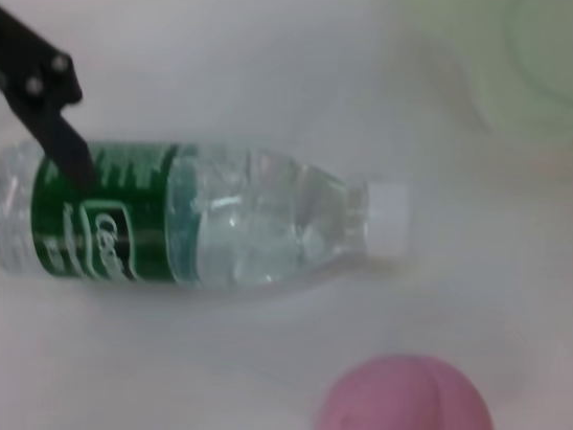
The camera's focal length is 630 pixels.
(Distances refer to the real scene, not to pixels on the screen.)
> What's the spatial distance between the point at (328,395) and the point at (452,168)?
12.3 cm
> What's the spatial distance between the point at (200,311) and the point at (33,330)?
7.4 cm
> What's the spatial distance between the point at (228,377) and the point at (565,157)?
18.9 cm
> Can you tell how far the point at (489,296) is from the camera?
27.7 cm
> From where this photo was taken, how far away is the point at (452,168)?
30.6 cm
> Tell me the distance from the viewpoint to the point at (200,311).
28.7 cm
